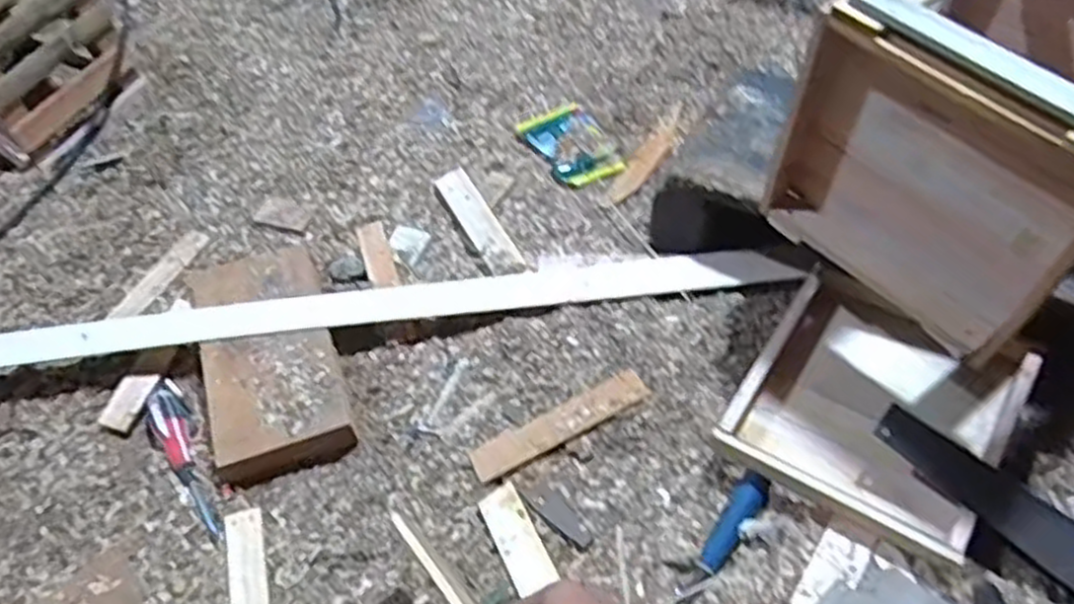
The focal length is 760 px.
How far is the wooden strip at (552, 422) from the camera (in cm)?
69.8
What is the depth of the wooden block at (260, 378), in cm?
73.7
